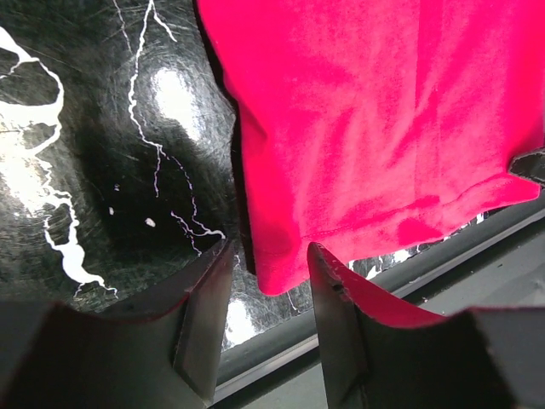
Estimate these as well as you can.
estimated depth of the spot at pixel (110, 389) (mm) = 50
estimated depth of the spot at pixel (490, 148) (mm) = 209
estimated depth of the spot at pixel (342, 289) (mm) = 91
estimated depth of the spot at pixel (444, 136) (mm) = 188
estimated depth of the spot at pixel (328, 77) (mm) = 145
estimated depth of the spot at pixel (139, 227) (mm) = 133
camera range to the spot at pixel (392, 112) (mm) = 167
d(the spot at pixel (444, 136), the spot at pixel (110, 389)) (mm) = 196
